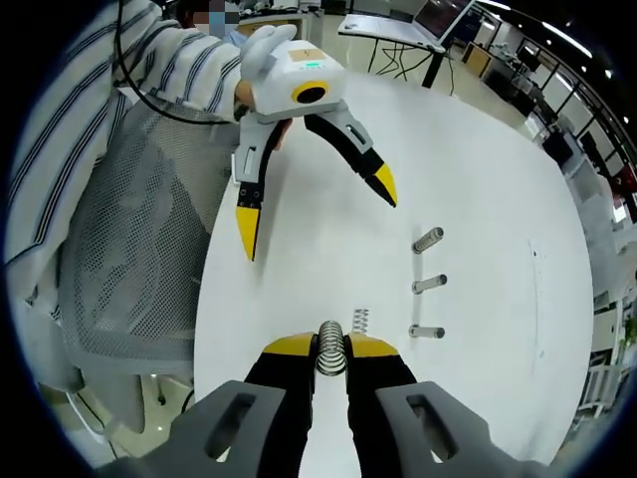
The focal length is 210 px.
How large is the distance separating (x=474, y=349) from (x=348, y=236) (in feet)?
0.80

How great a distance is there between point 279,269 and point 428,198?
238 millimetres

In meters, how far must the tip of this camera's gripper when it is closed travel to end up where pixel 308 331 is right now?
0.10

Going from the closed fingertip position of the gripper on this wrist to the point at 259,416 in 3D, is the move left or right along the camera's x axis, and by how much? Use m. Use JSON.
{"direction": "left", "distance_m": 0.023}

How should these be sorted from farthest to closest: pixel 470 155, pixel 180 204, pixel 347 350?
pixel 470 155 > pixel 180 204 > pixel 347 350

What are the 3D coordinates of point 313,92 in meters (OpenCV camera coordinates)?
(-0.010, -0.111, 0.125)

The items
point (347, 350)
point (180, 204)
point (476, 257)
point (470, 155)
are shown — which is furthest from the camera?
point (470, 155)

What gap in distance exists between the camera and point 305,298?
23.1 centimetres

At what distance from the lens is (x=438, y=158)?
0.33m

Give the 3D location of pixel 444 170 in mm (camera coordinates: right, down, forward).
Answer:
(208, -129, 318)

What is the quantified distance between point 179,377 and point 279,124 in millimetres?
317

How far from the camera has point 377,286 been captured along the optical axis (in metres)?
0.24

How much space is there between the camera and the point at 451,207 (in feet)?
0.95

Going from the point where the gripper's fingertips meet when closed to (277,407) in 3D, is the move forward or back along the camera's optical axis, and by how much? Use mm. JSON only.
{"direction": "back", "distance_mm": 79}

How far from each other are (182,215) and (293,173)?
0.17 metres

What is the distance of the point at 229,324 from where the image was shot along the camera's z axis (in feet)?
0.70

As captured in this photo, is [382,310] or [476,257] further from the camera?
[476,257]

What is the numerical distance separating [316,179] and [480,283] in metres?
0.29

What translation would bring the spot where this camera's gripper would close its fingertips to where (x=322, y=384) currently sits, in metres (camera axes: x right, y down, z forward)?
(-0.009, 0.097, 0.073)

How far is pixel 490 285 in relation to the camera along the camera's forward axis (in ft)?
0.82

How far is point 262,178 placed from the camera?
0.581 ft

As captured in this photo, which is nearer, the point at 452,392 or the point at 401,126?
the point at 452,392

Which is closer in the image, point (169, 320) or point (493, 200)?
point (169, 320)

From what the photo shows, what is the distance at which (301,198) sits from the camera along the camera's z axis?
0.27 meters

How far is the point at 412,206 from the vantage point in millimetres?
284

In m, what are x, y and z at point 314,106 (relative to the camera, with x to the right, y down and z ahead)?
(-0.011, -0.117, 0.153)

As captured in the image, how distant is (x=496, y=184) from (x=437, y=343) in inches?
13.65
